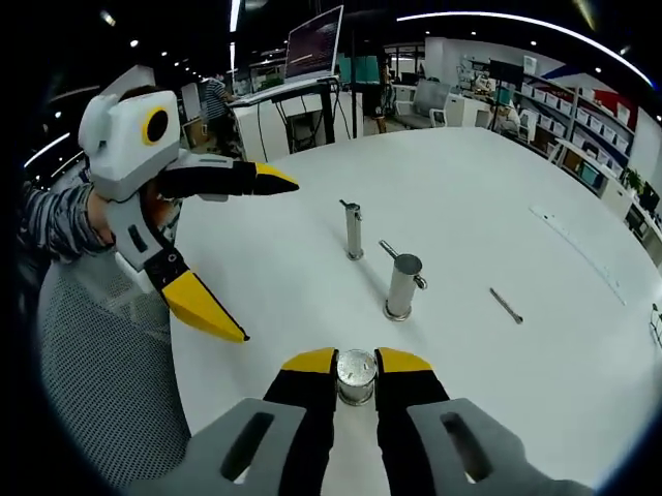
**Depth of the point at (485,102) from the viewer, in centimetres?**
Close to 252.9 cm.

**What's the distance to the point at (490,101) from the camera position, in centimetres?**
Depth: 245.7 cm.

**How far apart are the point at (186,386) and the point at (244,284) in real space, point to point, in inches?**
Close to 5.1 in.

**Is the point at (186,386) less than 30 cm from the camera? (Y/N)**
Y

